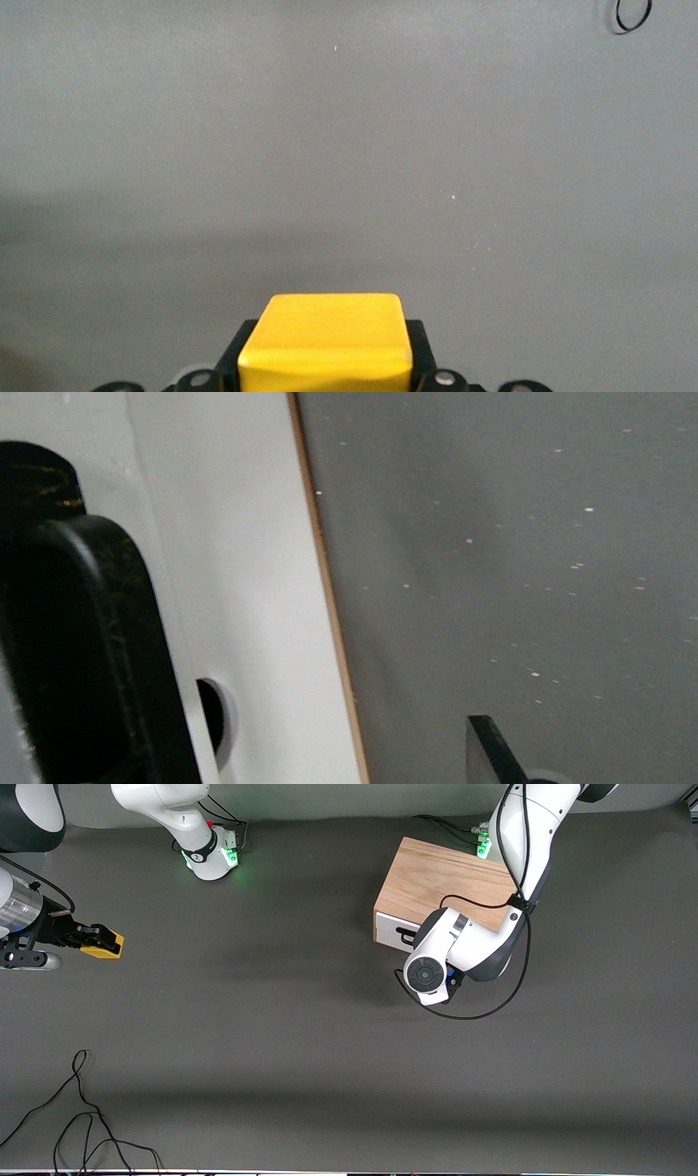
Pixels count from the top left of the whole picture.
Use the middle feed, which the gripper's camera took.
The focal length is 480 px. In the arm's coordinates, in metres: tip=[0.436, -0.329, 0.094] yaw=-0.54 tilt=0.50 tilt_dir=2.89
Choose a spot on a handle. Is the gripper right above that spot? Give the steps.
Handle: at (92, 638)
Going straight down, the gripper lands at: (428, 647)
Offset right in the image ≈ -0.040 m
Offset up in the image ≈ 0.053 m
Image right, in the arm's axes = (cos(yaw), sin(yaw)) = (cos(-0.54), sin(-0.54)) = (0.858, -0.514)
Image up, in the arm's axes = (-sin(yaw), cos(yaw)) = (0.514, 0.858)
Move = offset right × image right + offset up × image up = -0.040 × (0.858, -0.514) + 0.053 × (0.514, 0.858) = (-0.007, 0.066) m
New position = tip + move = (0.436, -0.329) + (-0.007, 0.066) = (0.429, -0.263) m
Length of the move = √((-0.007)² + 0.066²) = 0.066 m
Lined up (within 0.02 m)? 0.066 ≥ 0.02, so no
